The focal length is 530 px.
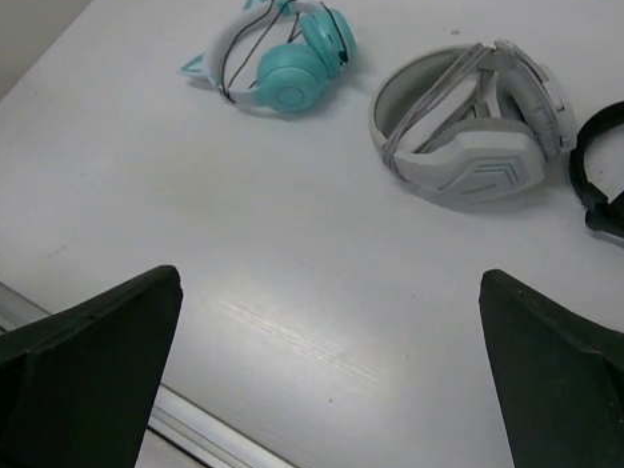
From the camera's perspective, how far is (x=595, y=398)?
0.078m

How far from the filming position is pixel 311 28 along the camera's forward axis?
0.629 m

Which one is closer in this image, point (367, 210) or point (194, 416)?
point (194, 416)

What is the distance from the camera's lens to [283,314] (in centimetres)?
56.0

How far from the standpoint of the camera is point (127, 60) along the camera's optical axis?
2.548 feet

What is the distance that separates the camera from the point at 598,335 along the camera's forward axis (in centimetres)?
9.2

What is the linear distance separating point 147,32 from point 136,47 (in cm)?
3.1

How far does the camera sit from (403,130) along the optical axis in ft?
1.783

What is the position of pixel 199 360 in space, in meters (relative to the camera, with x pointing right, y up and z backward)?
(-0.116, -0.131, -0.559)

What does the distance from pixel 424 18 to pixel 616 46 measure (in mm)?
246

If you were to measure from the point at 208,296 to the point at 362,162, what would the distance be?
23.3 centimetres

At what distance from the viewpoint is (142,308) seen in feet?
0.415

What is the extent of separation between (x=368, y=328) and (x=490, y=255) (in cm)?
14.8

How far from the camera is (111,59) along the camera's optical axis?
785 millimetres

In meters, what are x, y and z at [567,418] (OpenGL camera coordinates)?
(0.044, -0.032, -0.089)

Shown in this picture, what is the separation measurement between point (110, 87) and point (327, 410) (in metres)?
0.547

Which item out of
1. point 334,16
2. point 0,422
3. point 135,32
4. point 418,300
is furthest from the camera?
point 135,32

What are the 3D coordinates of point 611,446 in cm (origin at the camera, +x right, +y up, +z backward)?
(4.3, -3.1, -7.4)

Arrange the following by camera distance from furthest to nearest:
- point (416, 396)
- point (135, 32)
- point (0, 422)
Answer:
point (135, 32)
point (416, 396)
point (0, 422)

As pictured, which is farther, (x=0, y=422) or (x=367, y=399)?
(x=367, y=399)

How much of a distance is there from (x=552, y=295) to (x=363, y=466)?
245 mm

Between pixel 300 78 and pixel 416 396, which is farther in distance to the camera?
pixel 300 78

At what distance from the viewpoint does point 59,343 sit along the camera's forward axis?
0.093 m
